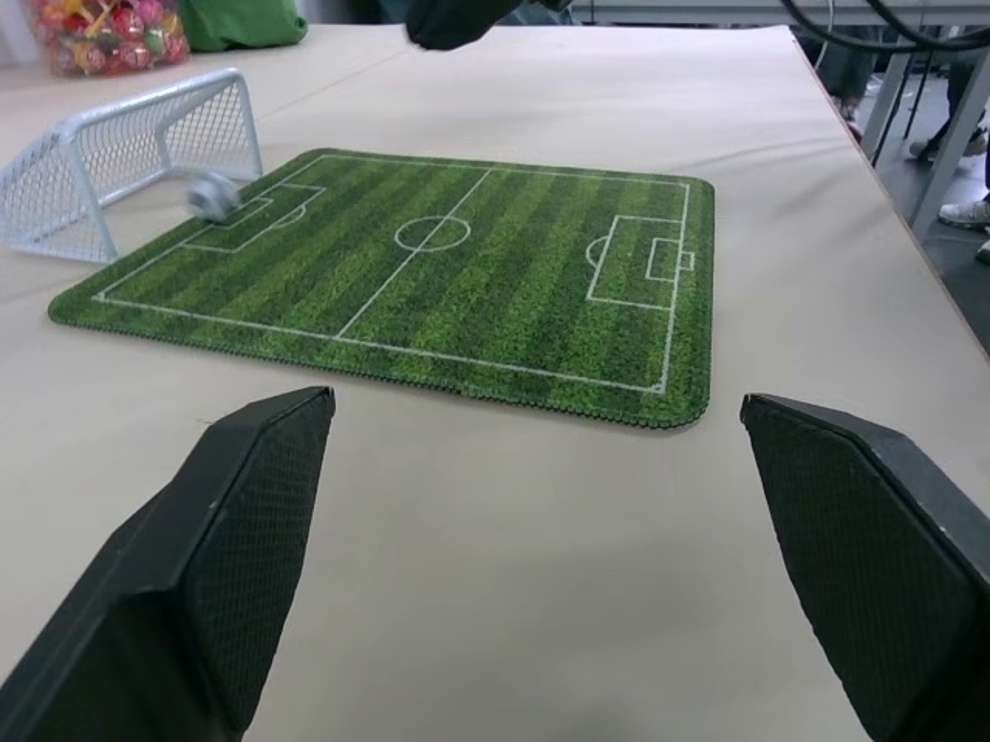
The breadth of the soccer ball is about 0.023 m.
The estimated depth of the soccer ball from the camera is 0.278 m.
